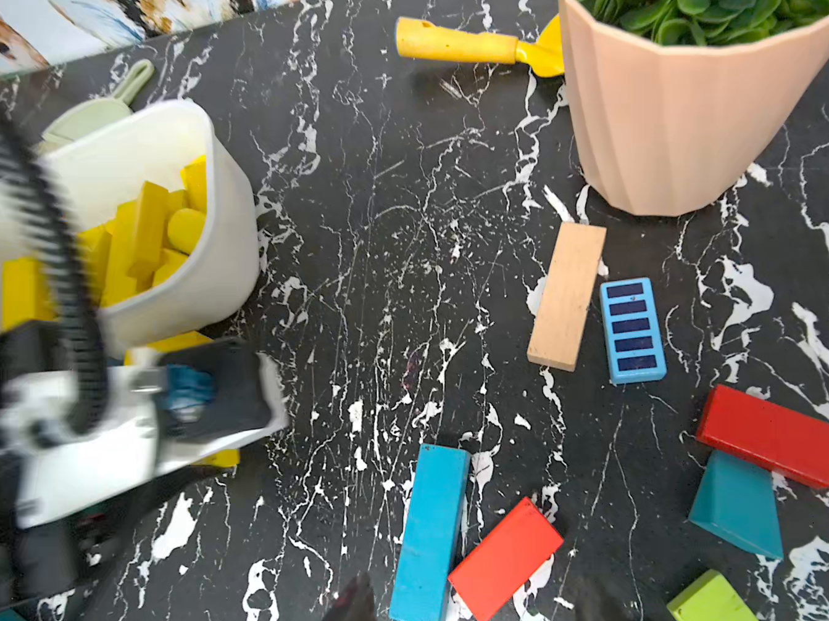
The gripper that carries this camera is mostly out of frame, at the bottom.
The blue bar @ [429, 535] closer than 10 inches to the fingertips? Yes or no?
yes

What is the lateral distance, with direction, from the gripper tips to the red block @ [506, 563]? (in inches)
right: 0.6 inches

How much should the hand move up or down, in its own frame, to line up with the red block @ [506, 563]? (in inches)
down: 4.0 inches

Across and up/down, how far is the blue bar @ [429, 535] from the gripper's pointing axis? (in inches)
left: 1.1 inches, then down: 3.9 inches

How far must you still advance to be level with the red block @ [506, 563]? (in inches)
3.6 inches

